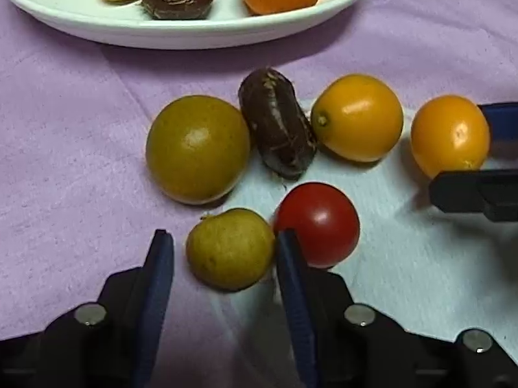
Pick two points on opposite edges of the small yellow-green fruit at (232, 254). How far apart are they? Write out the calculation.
Real size ≈ 2.6 cm
Endpoints: (221, 213), (242, 290)
Size in the image = sqrt((242 - 221)^2 + (290 - 213)^2) = 80 px
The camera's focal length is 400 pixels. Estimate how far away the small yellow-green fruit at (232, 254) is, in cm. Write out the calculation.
Distance = focal length * real size / size in the image = 400 * 2.6 / 80 = 13.0 cm
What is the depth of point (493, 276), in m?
0.14
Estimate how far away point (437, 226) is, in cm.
15.1
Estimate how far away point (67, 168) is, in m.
0.15
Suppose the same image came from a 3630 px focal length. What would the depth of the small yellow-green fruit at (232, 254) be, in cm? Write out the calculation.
Distance = focal length * real size / size in the image = 3630 * 2.6 / 80 = 118.0 cm
